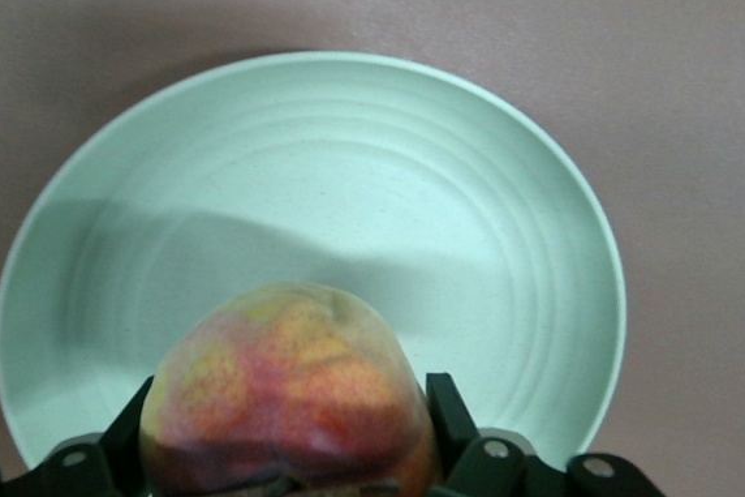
Relative to the pale green plate located at <375, 176>, the gripper is on the left.
Pushing the pale green plate located at <375, 176> to the peach moves it, in depth from the camera, closer
For the peach versus the pale green plate located at <375, 176> in the camera frame, the vertical direction is down.
